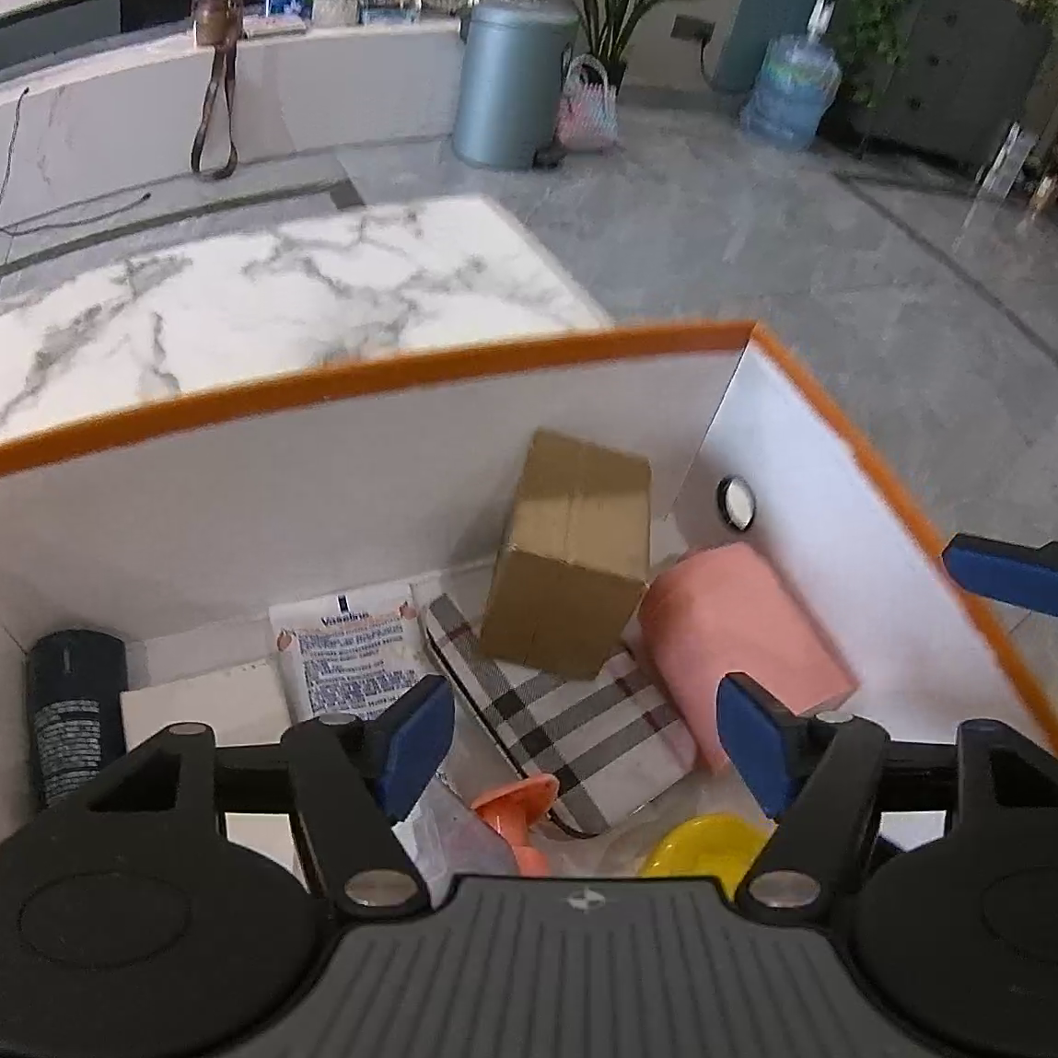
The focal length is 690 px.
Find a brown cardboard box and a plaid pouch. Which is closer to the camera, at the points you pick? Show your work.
Brown cardboard box: pixel (572, 554), depth: about 20.1 cm
Plaid pouch: pixel (584, 722), depth: about 23.2 cm
Depths: 20.1 < 23.2
Closer to the camera: brown cardboard box
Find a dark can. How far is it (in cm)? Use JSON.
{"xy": [72, 710], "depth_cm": 17.8}
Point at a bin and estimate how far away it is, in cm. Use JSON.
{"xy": [512, 81], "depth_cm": 131.6}
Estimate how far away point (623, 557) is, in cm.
20.7
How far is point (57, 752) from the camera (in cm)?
16.7
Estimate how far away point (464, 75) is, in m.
1.358
